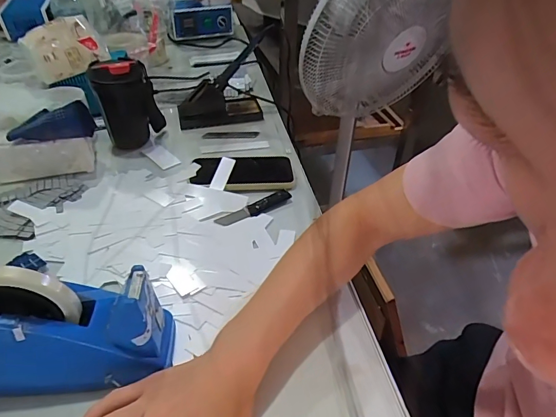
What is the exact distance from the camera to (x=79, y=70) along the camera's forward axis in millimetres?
721

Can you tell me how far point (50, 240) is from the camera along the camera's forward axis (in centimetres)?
51.6

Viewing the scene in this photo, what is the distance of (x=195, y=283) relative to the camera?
0.459 metres

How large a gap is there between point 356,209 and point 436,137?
1309mm

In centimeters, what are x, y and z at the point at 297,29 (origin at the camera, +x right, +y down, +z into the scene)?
(6.0, -56.1, 127.4)

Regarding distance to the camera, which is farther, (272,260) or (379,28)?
(379,28)

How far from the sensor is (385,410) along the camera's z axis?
14.42 inches

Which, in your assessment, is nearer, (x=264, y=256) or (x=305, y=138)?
(x=264, y=256)

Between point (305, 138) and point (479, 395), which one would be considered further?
point (305, 138)

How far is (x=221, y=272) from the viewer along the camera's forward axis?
47.9cm

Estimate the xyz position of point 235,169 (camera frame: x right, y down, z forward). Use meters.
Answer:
(-0.065, -0.060, 0.618)

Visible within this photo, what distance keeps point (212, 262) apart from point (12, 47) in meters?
1.071

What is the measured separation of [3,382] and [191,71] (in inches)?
30.78

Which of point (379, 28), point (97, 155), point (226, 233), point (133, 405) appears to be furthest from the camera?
point (379, 28)

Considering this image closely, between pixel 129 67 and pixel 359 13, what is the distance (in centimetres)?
50.7

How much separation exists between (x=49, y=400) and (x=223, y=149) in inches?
18.25

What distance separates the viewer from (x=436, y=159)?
0.350 m

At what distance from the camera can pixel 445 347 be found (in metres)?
0.542

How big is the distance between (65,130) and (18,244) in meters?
0.185

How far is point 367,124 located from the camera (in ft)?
4.949

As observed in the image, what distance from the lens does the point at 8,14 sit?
1018mm

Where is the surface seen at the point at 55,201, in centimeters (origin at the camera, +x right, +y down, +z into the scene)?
(-32.5, -1.1, 57.3)

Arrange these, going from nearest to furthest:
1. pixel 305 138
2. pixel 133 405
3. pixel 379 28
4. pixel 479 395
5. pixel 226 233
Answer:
pixel 133 405 < pixel 479 395 < pixel 226 233 < pixel 379 28 < pixel 305 138
